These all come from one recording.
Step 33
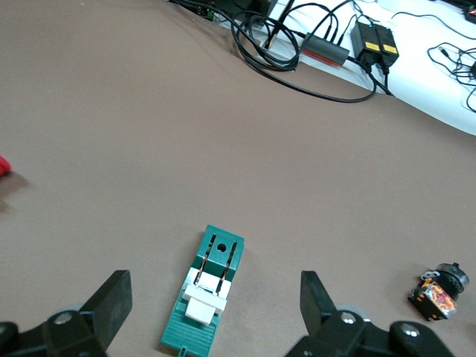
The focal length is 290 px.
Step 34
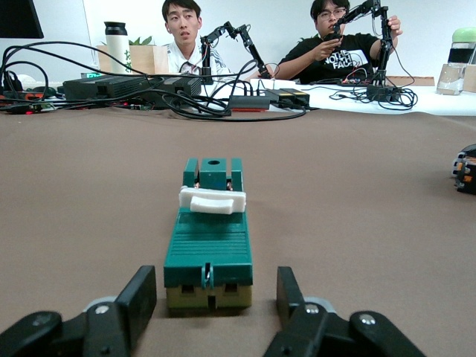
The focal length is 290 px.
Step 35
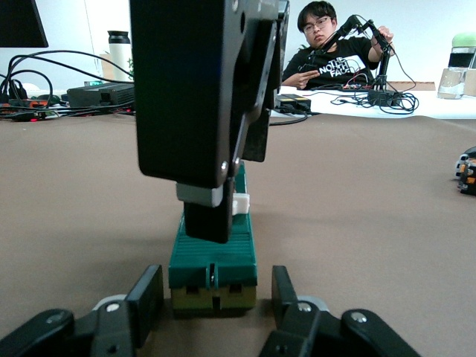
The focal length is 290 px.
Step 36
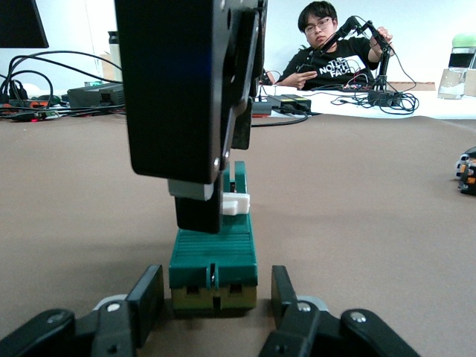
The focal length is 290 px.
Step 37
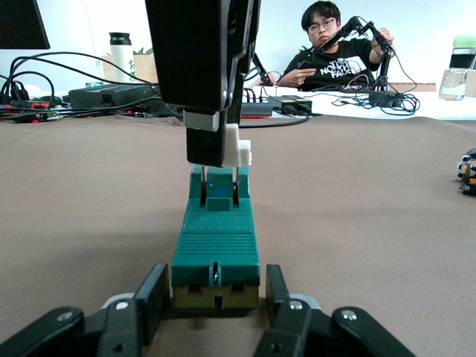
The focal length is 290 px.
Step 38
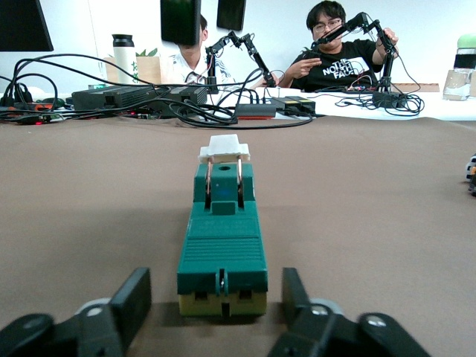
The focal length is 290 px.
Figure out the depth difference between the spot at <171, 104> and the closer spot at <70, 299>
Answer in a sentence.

It's 45.6 cm farther away.

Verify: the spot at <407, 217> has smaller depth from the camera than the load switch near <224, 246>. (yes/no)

no

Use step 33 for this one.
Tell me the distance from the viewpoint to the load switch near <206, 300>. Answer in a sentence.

The depth is 25.1 cm.

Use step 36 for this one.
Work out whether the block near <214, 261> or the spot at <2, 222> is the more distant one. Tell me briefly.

The spot at <2, 222>.

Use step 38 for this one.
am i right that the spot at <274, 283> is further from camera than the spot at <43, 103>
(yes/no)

no

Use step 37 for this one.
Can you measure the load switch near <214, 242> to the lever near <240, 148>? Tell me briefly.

Just about 6.9 cm.

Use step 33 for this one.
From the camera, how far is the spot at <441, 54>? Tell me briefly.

About 73.3 cm from the camera.

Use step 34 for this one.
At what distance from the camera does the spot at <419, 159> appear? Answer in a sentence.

I'd estimate 36.9 cm.

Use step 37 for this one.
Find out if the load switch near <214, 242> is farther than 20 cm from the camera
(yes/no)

no

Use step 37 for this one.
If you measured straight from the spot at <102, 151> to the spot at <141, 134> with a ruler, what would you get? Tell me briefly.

roughly 10.9 cm

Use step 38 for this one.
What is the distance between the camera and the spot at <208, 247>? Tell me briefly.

15.2 cm, roughly.

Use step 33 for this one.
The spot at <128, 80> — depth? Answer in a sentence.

That's 43.0 cm.

